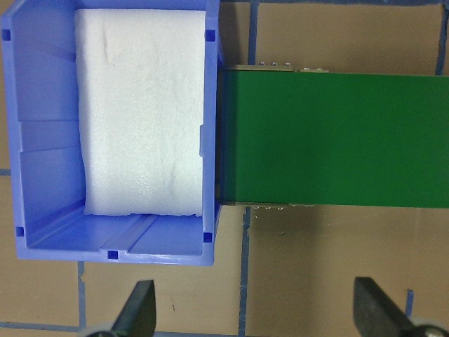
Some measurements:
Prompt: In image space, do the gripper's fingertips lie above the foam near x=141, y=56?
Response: No.

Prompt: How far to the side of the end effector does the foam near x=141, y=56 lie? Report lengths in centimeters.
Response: 11.7 centimeters left, more or less.

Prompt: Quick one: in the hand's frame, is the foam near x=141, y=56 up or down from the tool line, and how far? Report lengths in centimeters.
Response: It's 17.0 centimeters up.

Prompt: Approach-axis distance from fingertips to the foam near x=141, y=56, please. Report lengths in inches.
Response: Approx. 10.0 inches.

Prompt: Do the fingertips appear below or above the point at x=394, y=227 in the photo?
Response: In the photo, the fingertips are below the point at x=394, y=227.

